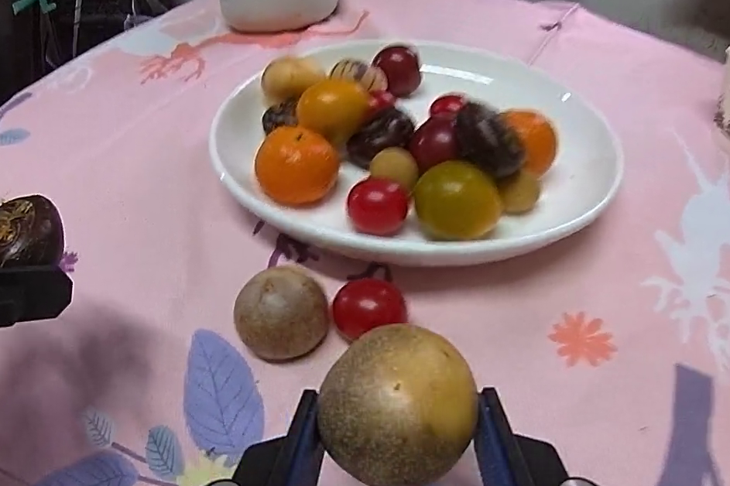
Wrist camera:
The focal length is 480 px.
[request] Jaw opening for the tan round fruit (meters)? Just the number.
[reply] 0.04
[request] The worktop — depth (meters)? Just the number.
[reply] 0.19
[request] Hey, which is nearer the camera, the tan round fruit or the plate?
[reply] tan round fruit
